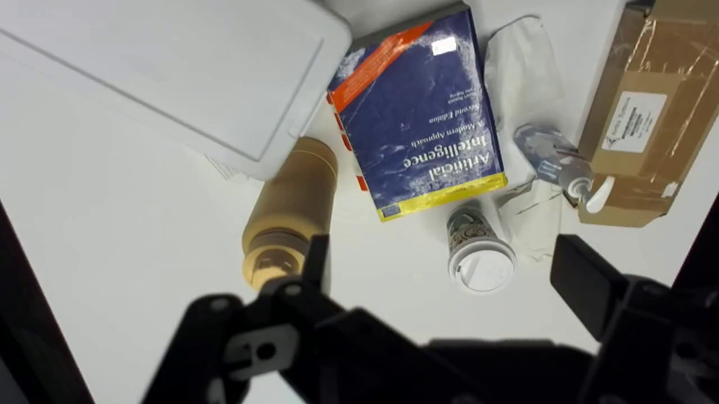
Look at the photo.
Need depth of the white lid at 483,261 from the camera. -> Approx. 537 millimetres.
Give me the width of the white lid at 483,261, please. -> Approx. 88 millimetres.
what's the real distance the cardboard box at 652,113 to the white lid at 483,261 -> Approx. 277 millimetres.
